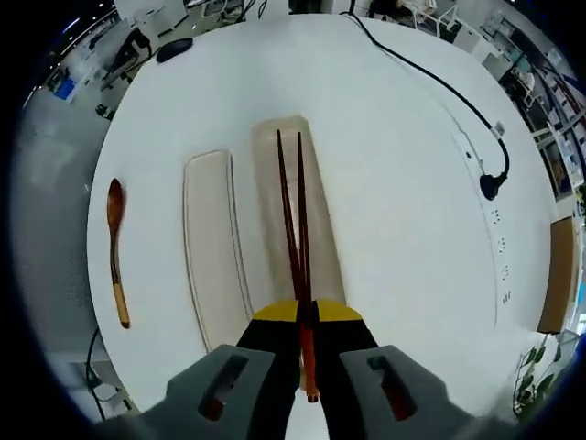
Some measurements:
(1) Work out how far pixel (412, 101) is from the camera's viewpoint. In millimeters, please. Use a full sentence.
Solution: Pixel (412, 101) lies at roughly 210 millimeters from the camera.
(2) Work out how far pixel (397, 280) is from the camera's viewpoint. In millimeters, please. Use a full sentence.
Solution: Pixel (397, 280) lies at roughly 153 millimeters from the camera.
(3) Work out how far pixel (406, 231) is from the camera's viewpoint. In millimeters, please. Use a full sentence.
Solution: Pixel (406, 231) lies at roughly 164 millimeters from the camera.
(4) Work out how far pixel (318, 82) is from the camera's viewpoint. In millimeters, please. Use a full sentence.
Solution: Pixel (318, 82) lies at roughly 210 millimeters from the camera.
